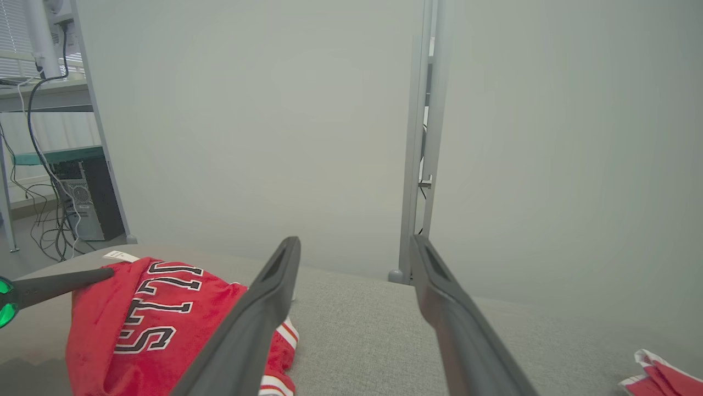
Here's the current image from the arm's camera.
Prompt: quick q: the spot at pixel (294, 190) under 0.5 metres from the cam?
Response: no

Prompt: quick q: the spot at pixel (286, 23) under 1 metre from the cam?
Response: yes

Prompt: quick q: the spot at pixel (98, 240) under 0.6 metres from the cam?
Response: no

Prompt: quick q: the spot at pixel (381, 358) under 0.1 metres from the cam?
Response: no

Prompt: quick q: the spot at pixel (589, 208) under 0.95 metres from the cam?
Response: yes

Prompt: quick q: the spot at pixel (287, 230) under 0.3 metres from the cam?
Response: no

